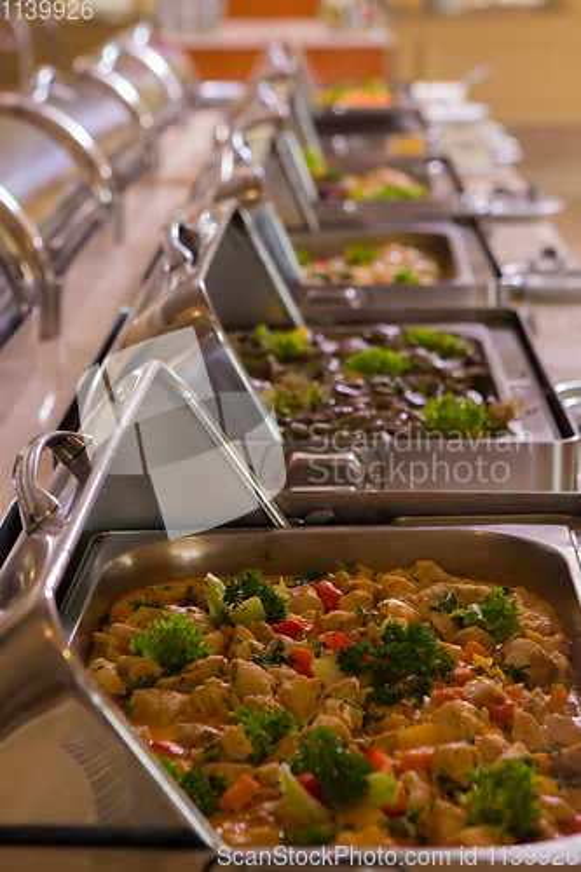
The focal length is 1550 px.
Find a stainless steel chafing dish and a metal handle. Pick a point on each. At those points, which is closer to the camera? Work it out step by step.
Stainless steel chafing dish: at (377, 452), depth ≈ 195.5 cm
Metal handle: at (28, 473), depth ≈ 137.9 cm
Comparison: 137.9 < 195.5
Answer: metal handle
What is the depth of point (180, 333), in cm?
181.7
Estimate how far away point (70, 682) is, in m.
1.304
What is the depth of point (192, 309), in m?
1.846
